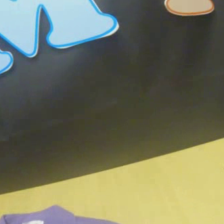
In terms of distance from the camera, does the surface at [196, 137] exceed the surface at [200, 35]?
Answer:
Yes
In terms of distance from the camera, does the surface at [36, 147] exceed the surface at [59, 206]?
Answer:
Yes
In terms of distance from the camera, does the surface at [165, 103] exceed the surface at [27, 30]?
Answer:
Yes
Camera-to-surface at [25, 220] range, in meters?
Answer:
Roughly 0.411m.
